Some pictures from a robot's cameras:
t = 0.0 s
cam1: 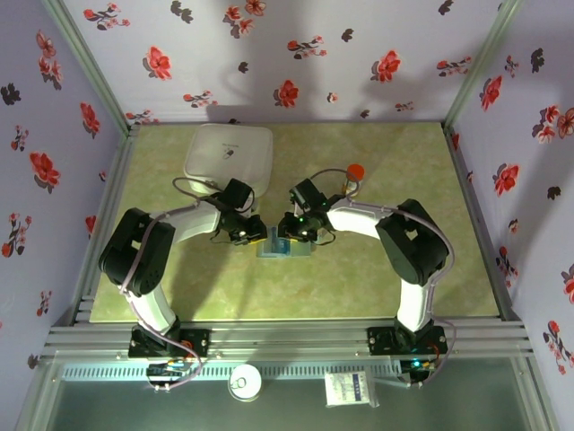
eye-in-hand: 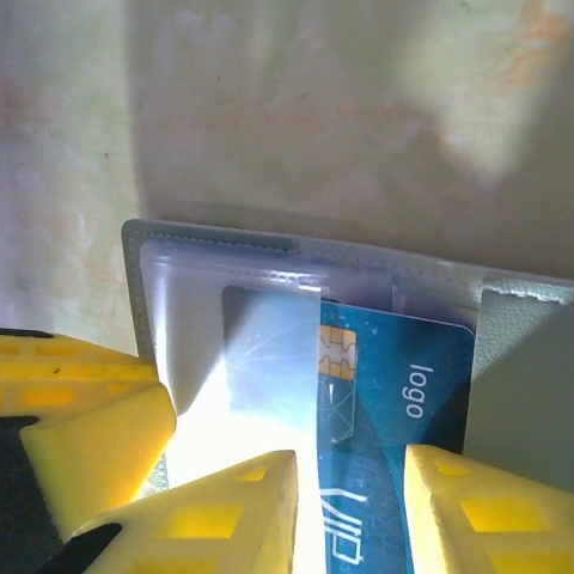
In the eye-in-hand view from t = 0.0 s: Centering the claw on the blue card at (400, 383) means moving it 9 mm right and 18 mm up.
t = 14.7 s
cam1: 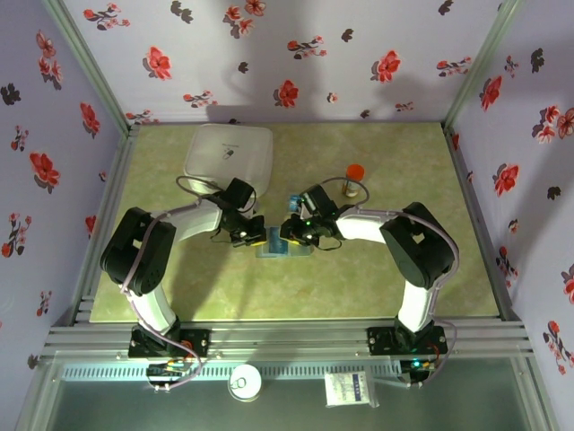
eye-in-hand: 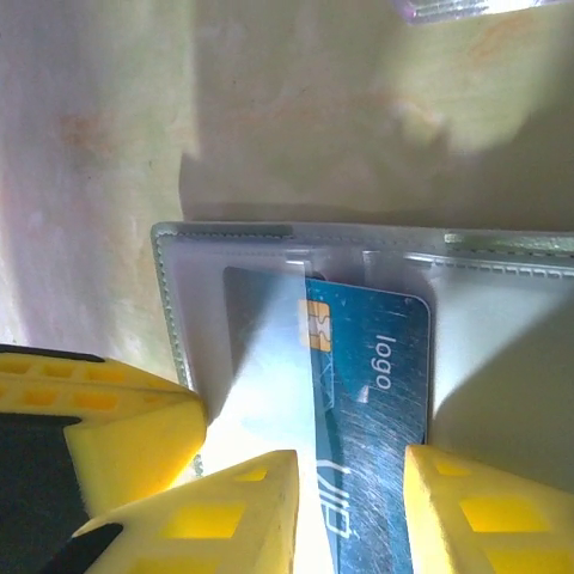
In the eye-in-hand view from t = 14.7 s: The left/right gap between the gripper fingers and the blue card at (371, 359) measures 4 mm right.
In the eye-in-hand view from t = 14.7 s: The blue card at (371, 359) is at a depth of 94 mm.
